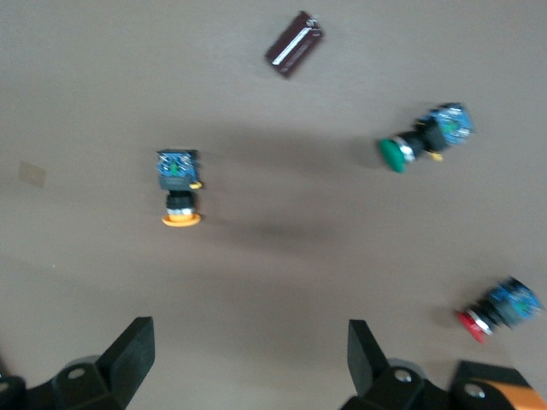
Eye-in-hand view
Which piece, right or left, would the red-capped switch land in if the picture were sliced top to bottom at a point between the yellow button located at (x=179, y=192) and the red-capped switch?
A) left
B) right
B)
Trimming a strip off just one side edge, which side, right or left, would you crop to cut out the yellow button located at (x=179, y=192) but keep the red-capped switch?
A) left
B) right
A)
